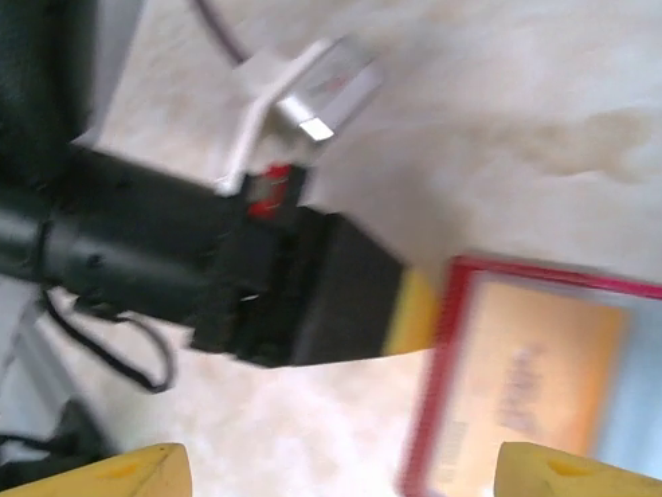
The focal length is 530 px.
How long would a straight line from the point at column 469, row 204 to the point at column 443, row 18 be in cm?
10.3 cm

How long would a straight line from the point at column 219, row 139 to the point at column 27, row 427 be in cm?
38.0 cm

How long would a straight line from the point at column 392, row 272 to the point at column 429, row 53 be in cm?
13.1 cm

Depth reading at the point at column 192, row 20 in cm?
47.7 cm

